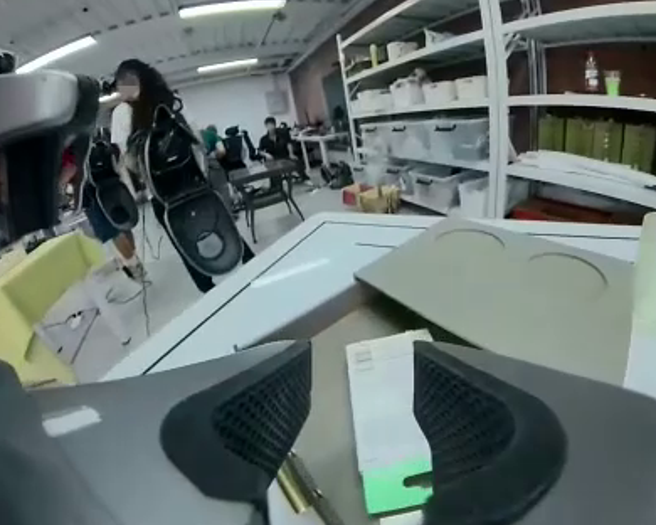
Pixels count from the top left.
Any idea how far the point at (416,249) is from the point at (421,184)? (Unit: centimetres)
187.8 centimetres
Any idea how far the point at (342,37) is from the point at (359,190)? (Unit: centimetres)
281.5 centimetres
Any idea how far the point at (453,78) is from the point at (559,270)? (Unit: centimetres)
256.7 centimetres
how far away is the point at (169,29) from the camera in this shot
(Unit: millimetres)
2472 millimetres
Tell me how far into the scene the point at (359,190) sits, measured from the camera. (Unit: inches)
105.7 inches
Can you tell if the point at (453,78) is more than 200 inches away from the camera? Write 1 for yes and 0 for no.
0
